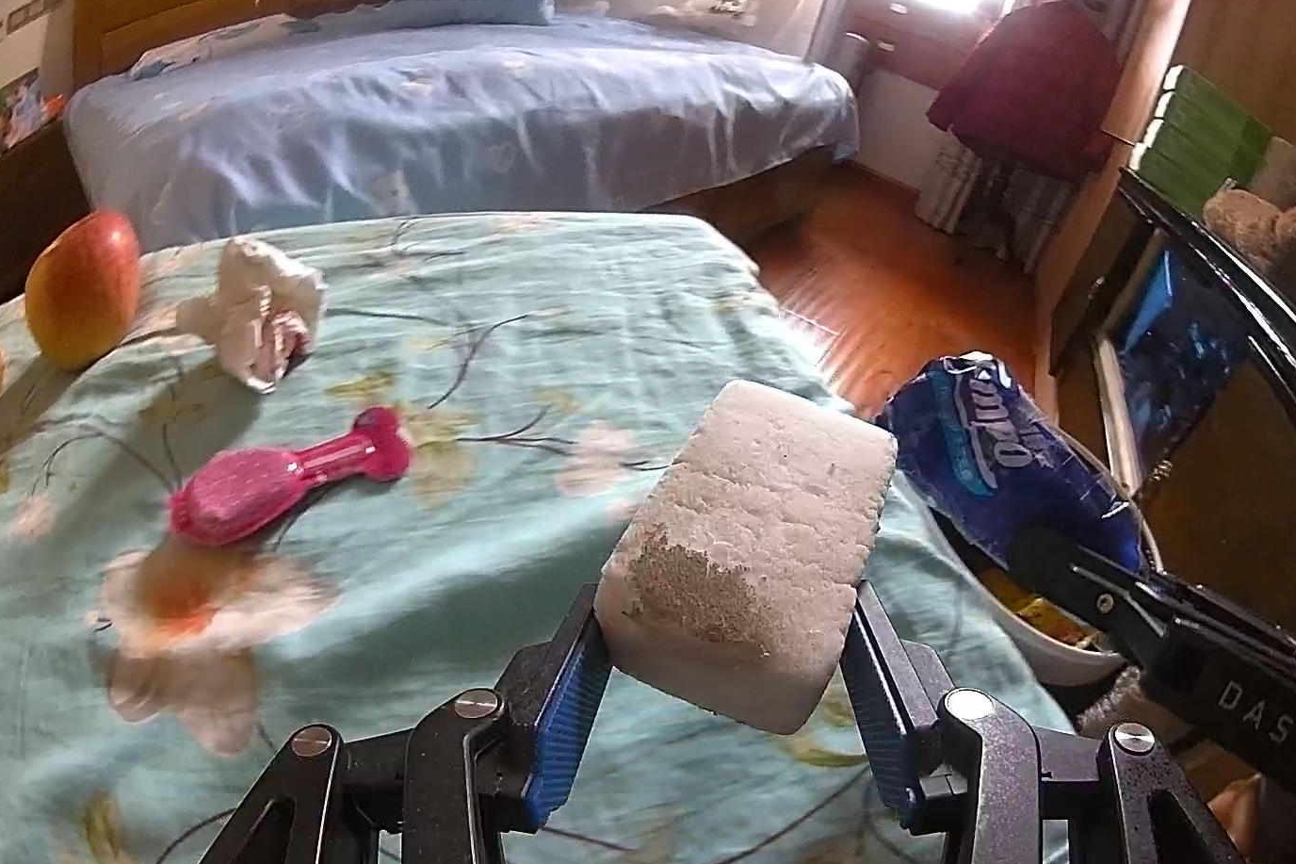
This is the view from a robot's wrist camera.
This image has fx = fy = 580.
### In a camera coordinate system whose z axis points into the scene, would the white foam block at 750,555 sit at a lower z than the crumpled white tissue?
Yes

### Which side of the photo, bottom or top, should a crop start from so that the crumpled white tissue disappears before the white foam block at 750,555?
Top

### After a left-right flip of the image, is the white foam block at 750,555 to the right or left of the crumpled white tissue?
Left

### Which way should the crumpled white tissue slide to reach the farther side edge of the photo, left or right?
Right

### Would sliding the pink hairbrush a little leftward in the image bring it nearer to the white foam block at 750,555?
No

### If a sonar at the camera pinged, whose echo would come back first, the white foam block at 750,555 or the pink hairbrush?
The white foam block

